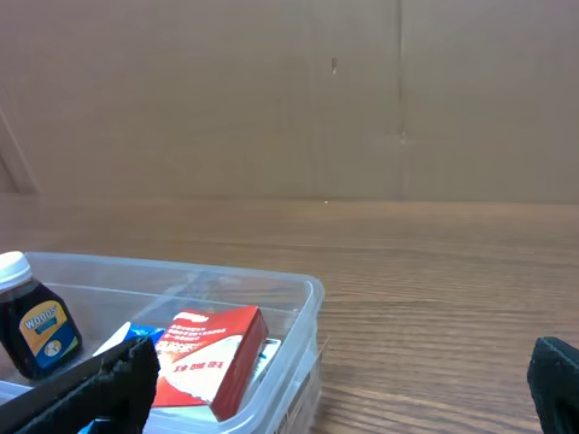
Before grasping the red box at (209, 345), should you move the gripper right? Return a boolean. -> false
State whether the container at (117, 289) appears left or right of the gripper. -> From what I can see, left.
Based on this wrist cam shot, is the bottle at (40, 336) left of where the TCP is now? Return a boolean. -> true
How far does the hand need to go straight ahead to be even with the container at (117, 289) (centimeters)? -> About 22.6 cm.
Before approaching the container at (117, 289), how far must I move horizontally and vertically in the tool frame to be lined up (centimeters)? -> The gripper should go 20.5 cm left and 14.1 cm down.
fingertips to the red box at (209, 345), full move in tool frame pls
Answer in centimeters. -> In gripper coordinates, the offset from the fingertips to the red box at (209, 345) is 8.9 cm left, 12.1 cm down and 13.4 cm forward.
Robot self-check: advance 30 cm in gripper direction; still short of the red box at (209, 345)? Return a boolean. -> false
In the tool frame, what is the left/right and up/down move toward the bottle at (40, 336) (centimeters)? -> To center the bottle at (40, 336) on the tool axis, the gripper moves 26.7 cm left and 17.2 cm down.
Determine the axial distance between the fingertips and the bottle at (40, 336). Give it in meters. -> About 0.196 m along the axis.
